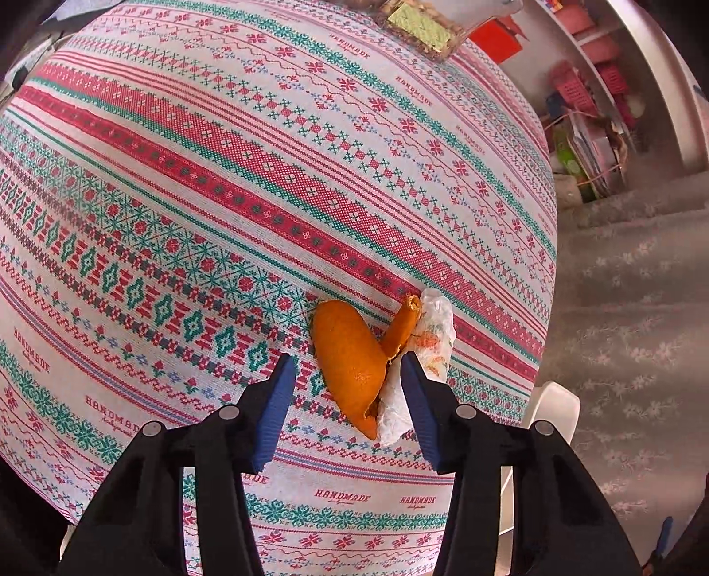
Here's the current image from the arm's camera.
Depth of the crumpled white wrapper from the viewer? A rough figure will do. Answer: ~146 millimetres
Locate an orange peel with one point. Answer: (349,359)
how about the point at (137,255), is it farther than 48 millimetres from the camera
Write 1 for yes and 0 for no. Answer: 1
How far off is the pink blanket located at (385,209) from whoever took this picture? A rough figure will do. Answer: not in this picture
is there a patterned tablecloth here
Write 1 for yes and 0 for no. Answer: 1
